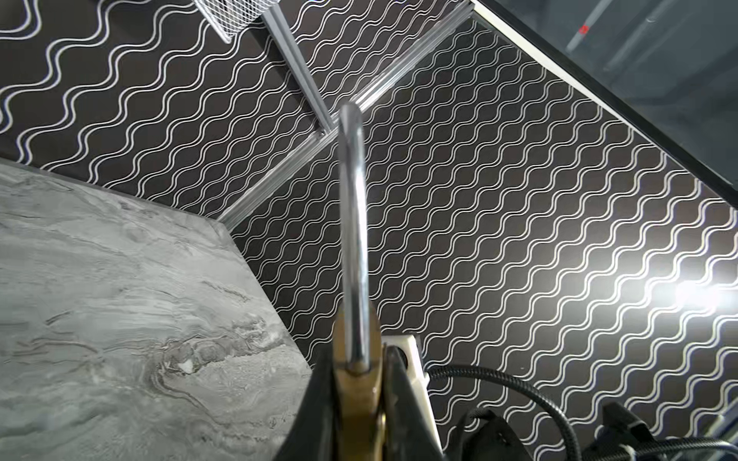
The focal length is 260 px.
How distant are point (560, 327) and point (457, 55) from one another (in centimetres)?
71.3

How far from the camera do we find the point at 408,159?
71.6 centimetres

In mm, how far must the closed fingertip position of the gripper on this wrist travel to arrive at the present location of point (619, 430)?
382

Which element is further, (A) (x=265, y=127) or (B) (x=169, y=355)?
(A) (x=265, y=127)

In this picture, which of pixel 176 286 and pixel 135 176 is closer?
pixel 176 286

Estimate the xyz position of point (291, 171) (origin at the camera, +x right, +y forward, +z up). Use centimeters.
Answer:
(-21.2, 77.0, 12.4)

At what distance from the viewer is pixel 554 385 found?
1.785ft

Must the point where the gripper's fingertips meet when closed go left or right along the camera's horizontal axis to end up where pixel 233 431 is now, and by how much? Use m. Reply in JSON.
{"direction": "left", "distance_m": 0.170}

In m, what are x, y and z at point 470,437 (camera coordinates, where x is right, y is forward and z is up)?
(0.096, 0.231, -0.186)

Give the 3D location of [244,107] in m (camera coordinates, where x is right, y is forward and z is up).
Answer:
(-0.251, 0.550, 0.215)

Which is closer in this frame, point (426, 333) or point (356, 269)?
point (356, 269)

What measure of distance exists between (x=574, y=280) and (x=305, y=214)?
673 millimetres

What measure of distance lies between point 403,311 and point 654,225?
57.8cm

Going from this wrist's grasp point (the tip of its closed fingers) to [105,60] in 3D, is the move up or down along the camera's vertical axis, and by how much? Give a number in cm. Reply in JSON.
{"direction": "up", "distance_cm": 24.8}

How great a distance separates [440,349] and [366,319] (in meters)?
0.628

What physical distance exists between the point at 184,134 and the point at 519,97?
2.635ft

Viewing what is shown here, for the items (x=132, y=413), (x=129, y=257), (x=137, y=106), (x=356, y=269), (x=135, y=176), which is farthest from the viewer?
(x=135, y=176)

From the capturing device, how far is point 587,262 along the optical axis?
0.574 meters

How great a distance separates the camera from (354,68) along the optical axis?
0.676 meters

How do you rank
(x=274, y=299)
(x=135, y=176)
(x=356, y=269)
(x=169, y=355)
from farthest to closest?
(x=274, y=299) > (x=135, y=176) > (x=169, y=355) > (x=356, y=269)

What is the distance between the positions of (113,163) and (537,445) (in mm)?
955

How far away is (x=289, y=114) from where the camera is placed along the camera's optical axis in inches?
25.44

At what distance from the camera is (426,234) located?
66.1 centimetres

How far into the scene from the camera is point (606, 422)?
301 mm

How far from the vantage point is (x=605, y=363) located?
0.534 m

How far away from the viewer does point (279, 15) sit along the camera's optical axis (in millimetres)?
415

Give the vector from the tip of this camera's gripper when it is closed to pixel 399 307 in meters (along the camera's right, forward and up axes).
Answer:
(0.092, 0.546, -0.163)
